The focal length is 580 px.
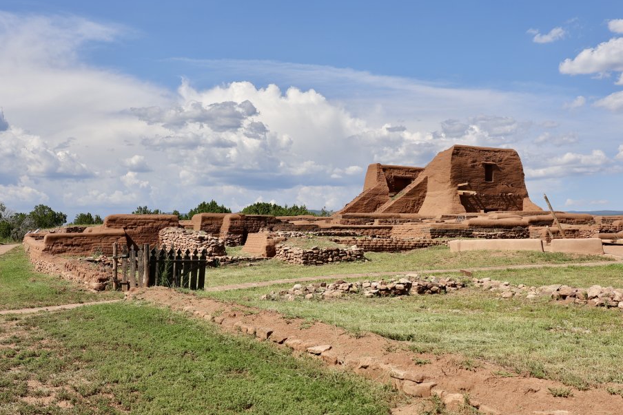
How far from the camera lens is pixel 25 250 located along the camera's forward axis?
2854 cm

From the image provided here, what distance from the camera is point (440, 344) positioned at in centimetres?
628

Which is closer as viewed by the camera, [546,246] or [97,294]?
[97,294]

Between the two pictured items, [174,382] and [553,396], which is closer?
[553,396]

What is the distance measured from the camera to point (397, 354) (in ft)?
18.9

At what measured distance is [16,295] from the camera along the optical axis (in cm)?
1300

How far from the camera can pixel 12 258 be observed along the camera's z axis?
2538 cm

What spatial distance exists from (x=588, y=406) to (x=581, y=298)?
577 cm

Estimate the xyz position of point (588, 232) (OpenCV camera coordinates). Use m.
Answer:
(12.22, 1.09, 25.34)

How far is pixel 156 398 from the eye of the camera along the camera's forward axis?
18.2 feet

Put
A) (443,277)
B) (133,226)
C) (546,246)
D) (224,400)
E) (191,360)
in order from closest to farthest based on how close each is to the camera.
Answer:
(224,400), (191,360), (443,277), (546,246), (133,226)

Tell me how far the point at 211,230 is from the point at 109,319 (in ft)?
63.5

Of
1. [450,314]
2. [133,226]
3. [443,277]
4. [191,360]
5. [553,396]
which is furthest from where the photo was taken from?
[133,226]

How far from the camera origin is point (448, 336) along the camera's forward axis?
675cm

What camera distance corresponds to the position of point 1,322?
31.7ft

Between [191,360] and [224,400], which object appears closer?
[224,400]

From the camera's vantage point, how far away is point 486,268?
15.7 meters

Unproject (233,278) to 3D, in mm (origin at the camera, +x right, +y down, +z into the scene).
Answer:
(-2248, 2042, 16607)

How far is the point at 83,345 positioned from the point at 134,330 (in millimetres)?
816

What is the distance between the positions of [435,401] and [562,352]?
1910mm

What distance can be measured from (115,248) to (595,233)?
1991 centimetres

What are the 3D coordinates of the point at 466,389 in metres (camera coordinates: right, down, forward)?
(1.29, 1.52, 4.82)

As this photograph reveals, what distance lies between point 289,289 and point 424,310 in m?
4.07
